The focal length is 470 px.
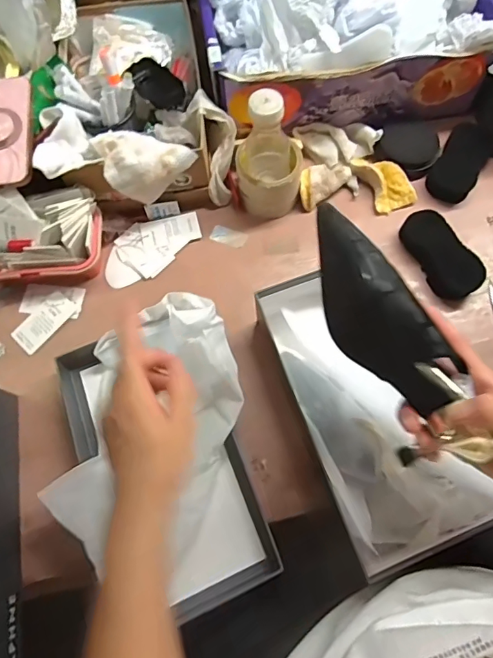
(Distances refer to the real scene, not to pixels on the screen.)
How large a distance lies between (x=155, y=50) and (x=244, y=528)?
2.225 feet

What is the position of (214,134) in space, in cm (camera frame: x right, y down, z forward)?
(-4.5, -27.5, 63.9)

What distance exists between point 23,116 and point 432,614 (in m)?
0.662

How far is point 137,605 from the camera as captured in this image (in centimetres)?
35.2

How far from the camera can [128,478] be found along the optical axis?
1.170ft

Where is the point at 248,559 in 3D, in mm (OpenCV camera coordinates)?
(3, 237, 530)

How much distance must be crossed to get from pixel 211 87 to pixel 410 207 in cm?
32.3

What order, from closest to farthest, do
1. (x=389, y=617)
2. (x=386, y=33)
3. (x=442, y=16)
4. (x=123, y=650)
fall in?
(x=123, y=650) → (x=389, y=617) → (x=386, y=33) → (x=442, y=16)

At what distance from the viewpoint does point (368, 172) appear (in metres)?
0.636

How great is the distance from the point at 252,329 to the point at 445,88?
1.449 ft

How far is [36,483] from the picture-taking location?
1.905 ft

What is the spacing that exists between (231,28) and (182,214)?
262 millimetres

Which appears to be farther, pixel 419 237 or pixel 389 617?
pixel 419 237

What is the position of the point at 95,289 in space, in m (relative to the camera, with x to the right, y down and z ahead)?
(-0.201, -0.056, 0.637)

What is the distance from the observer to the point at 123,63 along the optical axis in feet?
2.188

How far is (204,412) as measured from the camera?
21.18 inches

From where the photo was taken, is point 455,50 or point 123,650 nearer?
point 123,650

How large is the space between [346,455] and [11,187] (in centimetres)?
48.4

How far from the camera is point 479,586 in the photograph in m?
0.430

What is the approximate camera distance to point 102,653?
0.340 meters

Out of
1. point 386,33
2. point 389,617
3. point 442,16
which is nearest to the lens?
point 389,617

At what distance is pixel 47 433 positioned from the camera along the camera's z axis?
1.952ft
